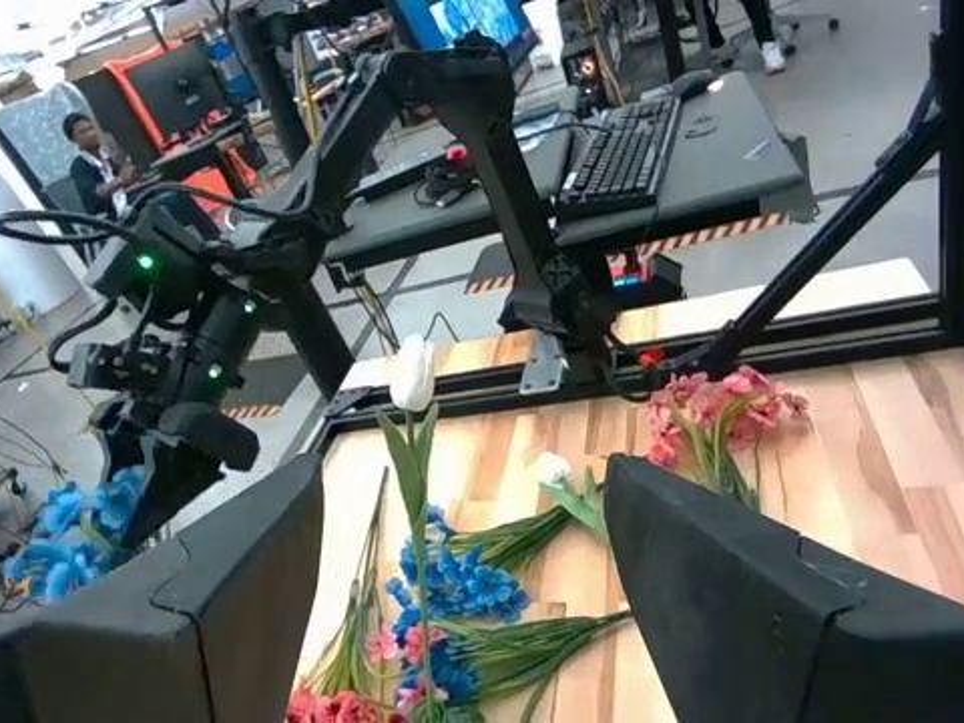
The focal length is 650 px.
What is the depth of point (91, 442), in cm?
325.4
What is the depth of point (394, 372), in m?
0.41
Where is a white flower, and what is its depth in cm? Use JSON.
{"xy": [412, 362], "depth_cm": 40.3}
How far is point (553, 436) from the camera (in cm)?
74.1
